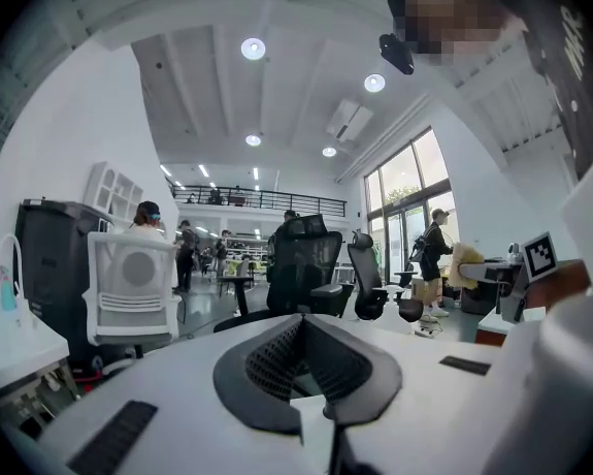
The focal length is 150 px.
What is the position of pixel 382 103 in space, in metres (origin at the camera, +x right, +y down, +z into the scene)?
(2.517, -4.017, 3.475)

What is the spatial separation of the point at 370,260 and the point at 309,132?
5682 millimetres

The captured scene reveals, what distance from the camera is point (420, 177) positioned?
11.746ft

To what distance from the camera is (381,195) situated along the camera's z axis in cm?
532.3

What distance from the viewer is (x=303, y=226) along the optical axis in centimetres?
109.3

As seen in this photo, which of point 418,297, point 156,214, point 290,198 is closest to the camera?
point 156,214

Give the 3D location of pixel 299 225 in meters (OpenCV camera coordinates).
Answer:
(0.022, -0.085, 1.110)

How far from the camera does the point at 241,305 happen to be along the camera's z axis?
894 mm

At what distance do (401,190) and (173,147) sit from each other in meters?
9.048

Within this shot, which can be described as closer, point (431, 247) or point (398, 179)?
point (431, 247)

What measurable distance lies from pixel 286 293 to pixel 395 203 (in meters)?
5.004

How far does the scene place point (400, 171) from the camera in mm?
4371

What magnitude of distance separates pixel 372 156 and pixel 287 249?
5.729m

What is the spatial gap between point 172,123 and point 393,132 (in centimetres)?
764.9

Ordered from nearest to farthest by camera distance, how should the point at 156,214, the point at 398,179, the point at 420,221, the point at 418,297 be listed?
the point at 156,214
the point at 418,297
the point at 420,221
the point at 398,179

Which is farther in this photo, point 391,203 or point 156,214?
point 391,203

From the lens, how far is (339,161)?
21.971ft

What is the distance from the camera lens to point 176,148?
5333mm

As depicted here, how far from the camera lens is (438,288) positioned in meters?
2.457

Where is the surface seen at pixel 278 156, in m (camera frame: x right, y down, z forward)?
(-0.779, -3.545, 6.405)

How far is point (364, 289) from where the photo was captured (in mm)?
1227

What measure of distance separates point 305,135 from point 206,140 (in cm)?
400.5

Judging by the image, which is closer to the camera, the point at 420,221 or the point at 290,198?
the point at 420,221
